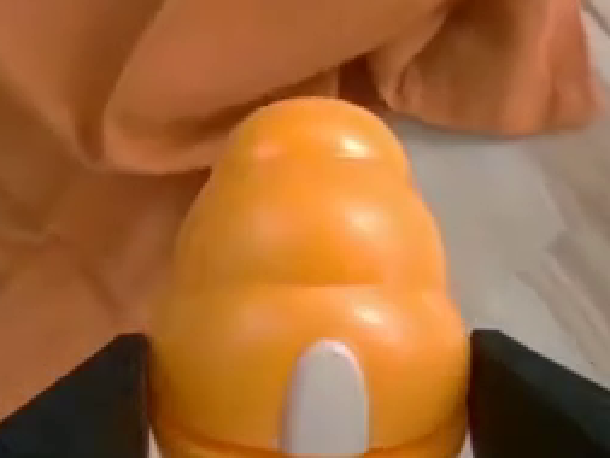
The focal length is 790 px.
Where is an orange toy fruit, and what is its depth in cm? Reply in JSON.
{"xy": [307, 331], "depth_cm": 9.1}
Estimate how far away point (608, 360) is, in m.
0.26
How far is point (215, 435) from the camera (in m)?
0.10
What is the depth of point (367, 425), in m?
0.09
